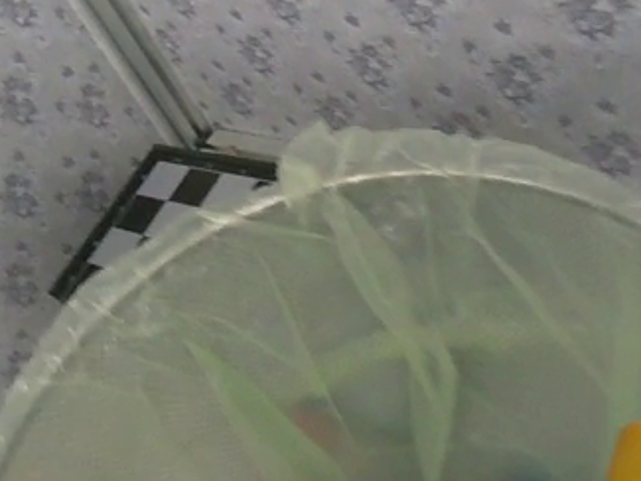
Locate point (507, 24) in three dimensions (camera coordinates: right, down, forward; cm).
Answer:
(12.1, -14.1, 50.9)

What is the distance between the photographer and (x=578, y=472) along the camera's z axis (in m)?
0.394

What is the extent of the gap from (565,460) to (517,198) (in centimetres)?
18.5

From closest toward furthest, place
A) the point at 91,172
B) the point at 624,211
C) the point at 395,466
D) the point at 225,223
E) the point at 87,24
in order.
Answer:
the point at 624,211 < the point at 225,223 < the point at 395,466 < the point at 87,24 < the point at 91,172

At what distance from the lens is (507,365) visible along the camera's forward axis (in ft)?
1.098

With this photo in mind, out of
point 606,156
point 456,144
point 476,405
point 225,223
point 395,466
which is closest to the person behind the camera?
point 456,144

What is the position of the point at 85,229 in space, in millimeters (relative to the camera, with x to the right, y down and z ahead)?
(-235, -11, 751)

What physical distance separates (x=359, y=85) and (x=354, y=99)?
22mm

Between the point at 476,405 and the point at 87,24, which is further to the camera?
the point at 87,24

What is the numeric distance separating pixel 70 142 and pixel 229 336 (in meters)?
0.458

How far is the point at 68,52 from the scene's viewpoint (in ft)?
2.239

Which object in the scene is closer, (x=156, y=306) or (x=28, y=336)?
(x=156, y=306)

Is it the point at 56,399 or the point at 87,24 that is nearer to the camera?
the point at 56,399

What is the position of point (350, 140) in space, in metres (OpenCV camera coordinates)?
(0.010, -0.036, 0.280)

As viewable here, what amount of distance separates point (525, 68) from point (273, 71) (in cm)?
23.4

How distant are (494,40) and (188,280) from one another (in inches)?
12.66

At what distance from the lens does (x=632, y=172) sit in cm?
57.1

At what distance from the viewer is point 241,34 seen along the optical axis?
65.4cm

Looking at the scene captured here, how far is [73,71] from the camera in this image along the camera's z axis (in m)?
0.694

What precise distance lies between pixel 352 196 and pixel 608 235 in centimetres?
8.4

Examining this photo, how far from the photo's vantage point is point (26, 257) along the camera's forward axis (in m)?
0.699

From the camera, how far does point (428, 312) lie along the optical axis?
1.038 ft

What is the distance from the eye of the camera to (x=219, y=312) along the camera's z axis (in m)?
0.310
